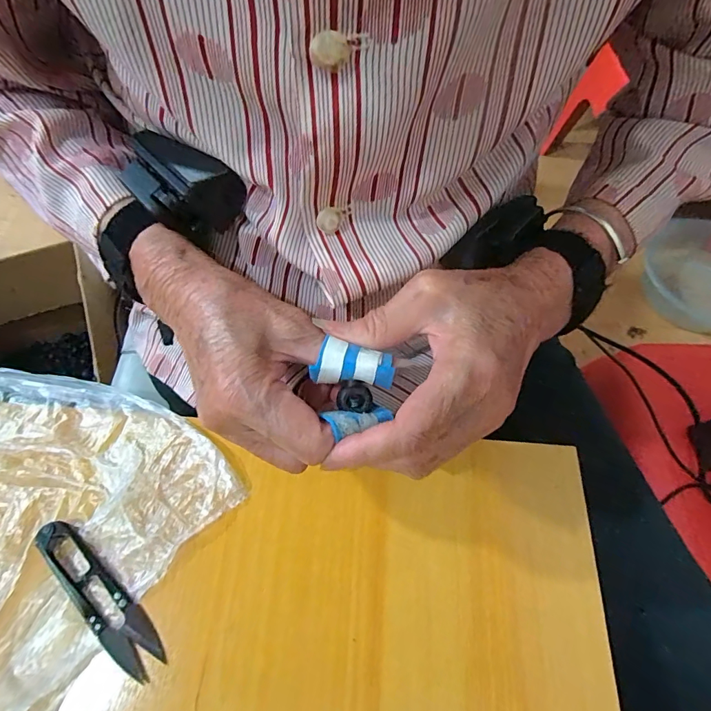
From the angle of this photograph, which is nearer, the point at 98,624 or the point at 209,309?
the point at 209,309

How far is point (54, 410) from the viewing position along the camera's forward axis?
11.29 inches

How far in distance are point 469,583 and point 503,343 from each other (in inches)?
6.13

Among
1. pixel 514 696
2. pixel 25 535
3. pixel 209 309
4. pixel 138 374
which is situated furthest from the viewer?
pixel 138 374

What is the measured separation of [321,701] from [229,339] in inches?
7.82

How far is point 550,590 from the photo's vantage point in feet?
0.83

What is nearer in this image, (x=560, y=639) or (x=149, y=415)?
(x=560, y=639)

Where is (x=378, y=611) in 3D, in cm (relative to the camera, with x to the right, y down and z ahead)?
(1.3, 14.9, 24.6)

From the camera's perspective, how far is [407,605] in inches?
9.76

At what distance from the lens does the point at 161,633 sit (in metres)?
0.24

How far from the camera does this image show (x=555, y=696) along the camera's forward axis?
23.1 cm

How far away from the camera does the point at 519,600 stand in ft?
0.82

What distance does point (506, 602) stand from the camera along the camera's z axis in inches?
9.87

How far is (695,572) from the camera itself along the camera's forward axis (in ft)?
1.00

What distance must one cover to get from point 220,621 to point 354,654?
78mm

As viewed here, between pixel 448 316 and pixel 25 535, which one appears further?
pixel 25 535

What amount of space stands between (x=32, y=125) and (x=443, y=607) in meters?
0.35

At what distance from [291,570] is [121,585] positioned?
97mm

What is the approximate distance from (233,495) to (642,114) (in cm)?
33.7

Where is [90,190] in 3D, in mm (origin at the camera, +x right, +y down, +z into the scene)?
(-143, -89, 228)

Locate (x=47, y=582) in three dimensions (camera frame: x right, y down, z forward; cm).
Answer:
(-17.7, 13.0, 24.3)

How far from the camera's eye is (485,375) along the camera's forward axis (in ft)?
0.59

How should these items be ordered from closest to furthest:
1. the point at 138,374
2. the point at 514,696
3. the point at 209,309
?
the point at 209,309 < the point at 514,696 < the point at 138,374
